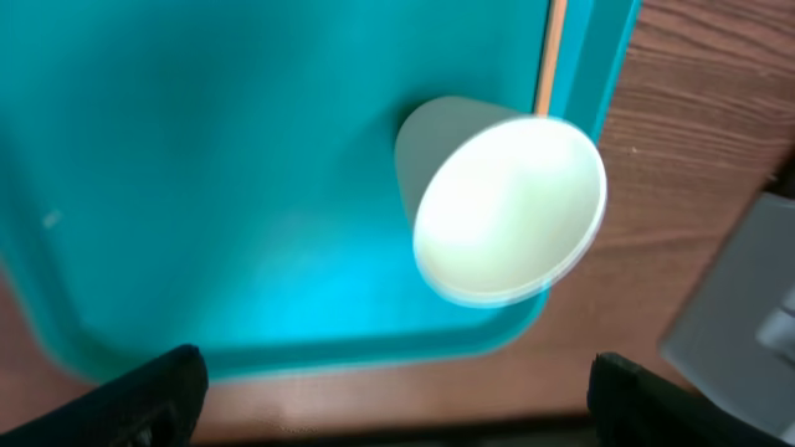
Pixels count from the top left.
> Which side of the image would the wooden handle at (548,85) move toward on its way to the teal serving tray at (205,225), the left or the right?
left
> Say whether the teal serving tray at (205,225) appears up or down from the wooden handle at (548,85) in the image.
down
